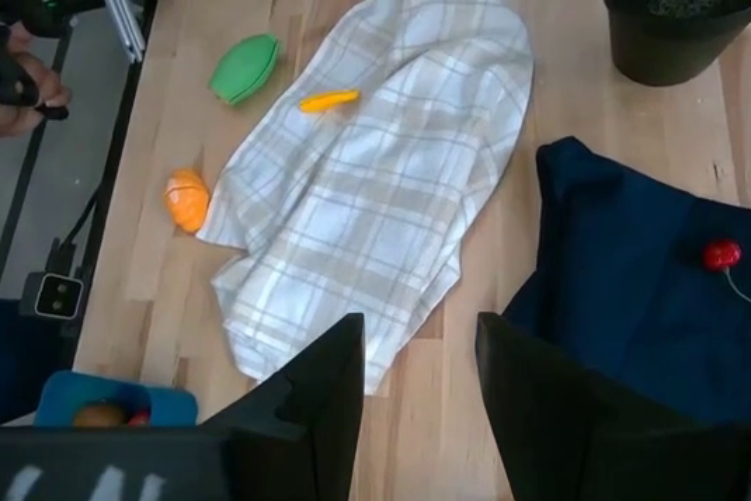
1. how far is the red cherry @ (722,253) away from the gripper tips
31.0 centimeters, roughly.
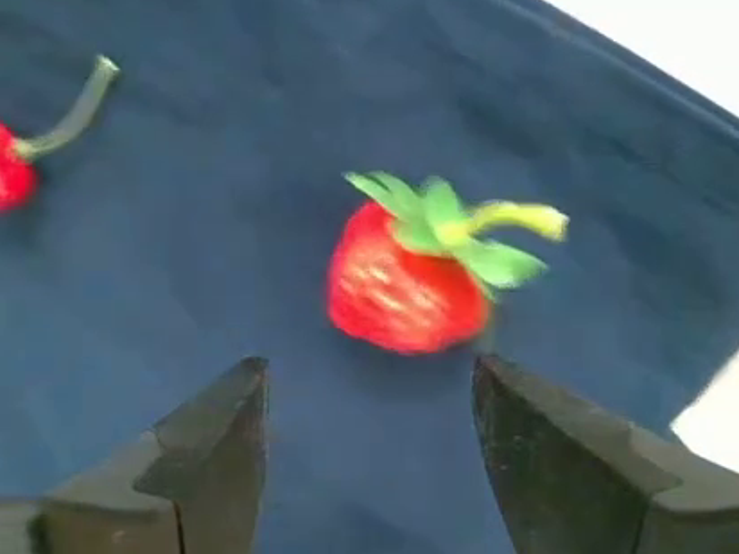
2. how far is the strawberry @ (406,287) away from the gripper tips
1.8 centimeters, roughly.
